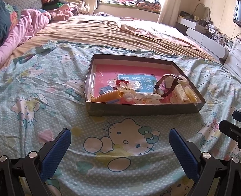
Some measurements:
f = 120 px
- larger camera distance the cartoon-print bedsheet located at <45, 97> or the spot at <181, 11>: The spot at <181, 11>
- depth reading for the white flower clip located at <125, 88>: 27.4 cm
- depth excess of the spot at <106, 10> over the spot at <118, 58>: 184.8 cm
